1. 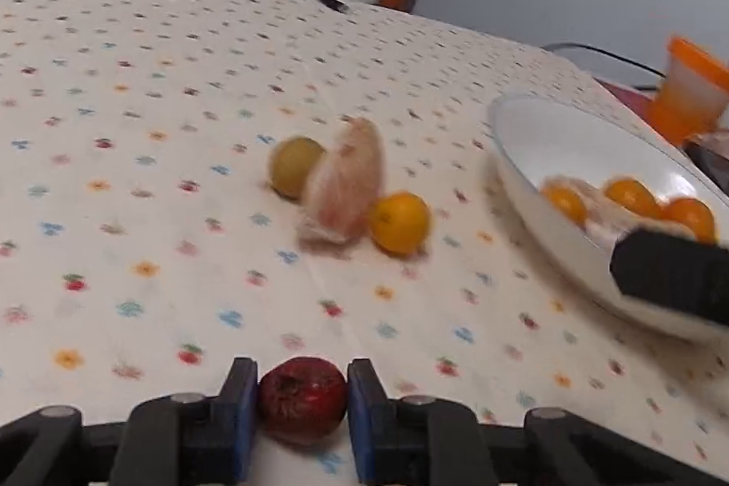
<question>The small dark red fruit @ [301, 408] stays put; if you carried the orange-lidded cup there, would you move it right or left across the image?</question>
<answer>Left.</answer>
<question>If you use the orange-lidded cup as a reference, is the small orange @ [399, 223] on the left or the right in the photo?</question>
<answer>Left.</answer>
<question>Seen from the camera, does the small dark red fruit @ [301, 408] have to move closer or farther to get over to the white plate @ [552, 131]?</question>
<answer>Farther.</answer>
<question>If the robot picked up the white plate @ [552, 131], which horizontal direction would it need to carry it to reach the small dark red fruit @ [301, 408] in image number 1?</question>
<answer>Left.</answer>
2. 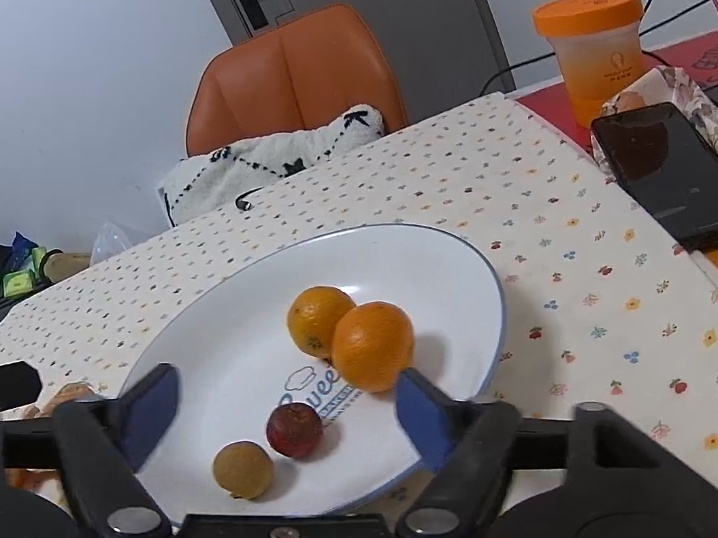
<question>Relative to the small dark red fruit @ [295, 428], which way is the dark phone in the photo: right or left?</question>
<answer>Right.</answer>
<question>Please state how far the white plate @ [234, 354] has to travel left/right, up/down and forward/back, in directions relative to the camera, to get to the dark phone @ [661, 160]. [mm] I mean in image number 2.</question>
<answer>Right by 267 mm, then up by 119 mm, then back by 49 mm.</answer>
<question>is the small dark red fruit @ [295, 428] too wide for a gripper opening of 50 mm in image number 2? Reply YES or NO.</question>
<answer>NO.</answer>
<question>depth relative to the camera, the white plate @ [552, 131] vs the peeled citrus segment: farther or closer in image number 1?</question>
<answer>Farther.</answer>
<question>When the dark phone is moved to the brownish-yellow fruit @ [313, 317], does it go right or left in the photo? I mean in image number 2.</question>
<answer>Left.</answer>
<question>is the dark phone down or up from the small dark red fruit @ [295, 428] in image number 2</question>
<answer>Up.</answer>
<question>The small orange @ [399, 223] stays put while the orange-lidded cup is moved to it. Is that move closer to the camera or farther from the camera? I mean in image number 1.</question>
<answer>Closer.</answer>
